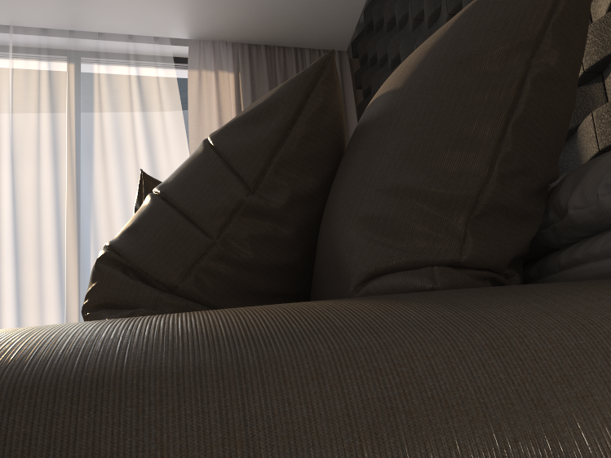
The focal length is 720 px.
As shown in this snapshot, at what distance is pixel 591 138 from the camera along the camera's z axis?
64.6 inches

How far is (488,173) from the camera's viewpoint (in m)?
0.89

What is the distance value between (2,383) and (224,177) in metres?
0.68

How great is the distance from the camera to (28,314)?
352 centimetres

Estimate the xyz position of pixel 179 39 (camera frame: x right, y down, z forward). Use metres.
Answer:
(-0.72, -1.10, 4.16)

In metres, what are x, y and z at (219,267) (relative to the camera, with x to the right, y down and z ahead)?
(-0.13, 0.06, 1.07)

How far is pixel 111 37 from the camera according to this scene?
3.98 meters

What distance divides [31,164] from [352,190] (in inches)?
122

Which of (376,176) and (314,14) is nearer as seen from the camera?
(376,176)

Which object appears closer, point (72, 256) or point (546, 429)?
point (546, 429)

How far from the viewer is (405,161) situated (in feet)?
3.00

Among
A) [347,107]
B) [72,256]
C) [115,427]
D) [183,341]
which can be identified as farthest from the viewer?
[347,107]

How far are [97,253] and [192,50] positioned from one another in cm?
127

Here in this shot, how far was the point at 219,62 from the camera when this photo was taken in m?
4.09

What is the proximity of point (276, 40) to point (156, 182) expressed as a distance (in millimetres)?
2871

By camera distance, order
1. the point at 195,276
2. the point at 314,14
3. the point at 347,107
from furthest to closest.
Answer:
the point at 347,107
the point at 314,14
the point at 195,276

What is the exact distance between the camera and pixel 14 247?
12.0ft

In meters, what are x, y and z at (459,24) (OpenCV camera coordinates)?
(0.21, -0.28, 0.96)

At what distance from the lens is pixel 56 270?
3.68 metres

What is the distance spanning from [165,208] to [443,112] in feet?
1.49

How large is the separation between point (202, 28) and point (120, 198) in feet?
3.40

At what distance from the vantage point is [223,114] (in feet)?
13.2

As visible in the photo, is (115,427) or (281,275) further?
(281,275)
